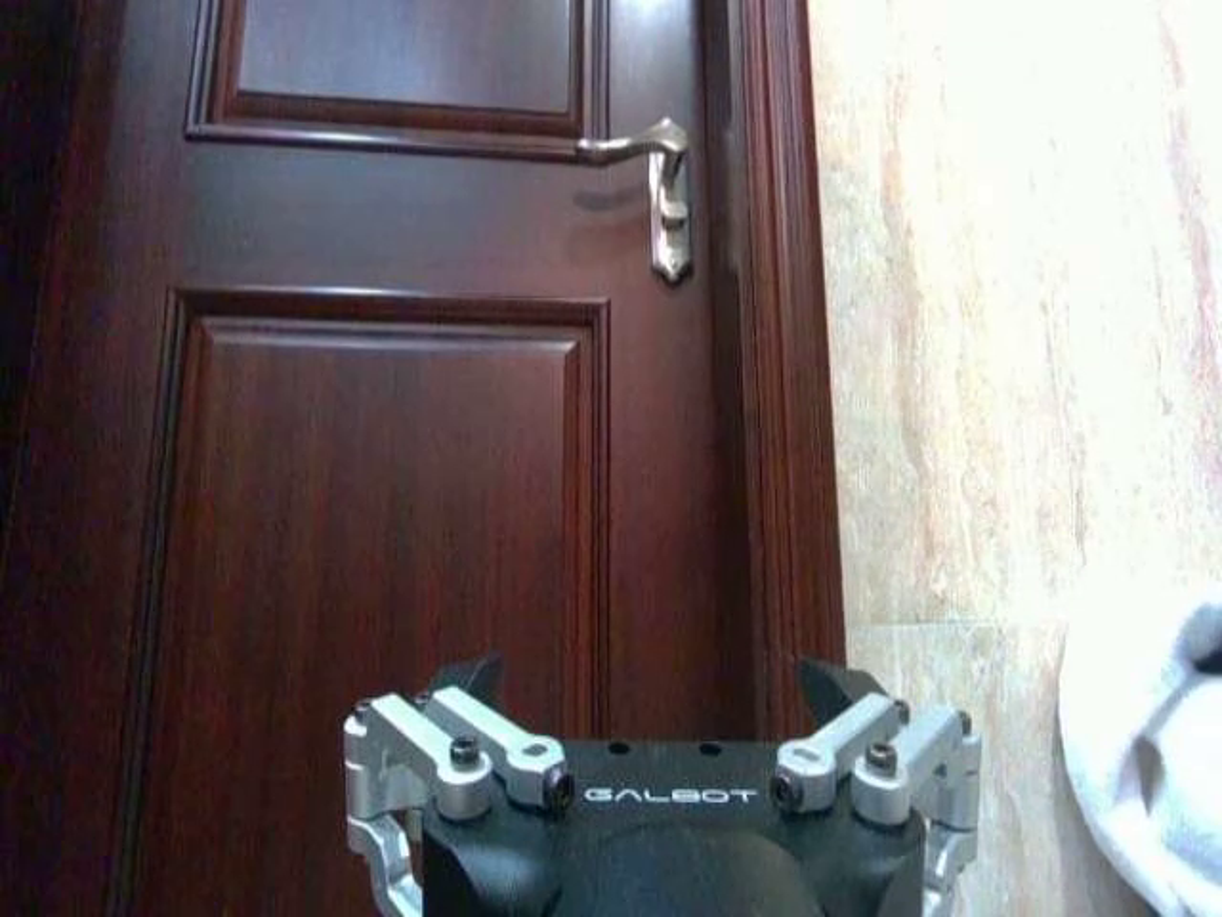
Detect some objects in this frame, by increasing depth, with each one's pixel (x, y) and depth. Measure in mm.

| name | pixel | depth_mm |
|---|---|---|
| white fabric item | [1140, 723] | 558 |
| brown wooden door | [377, 350] | 636 |

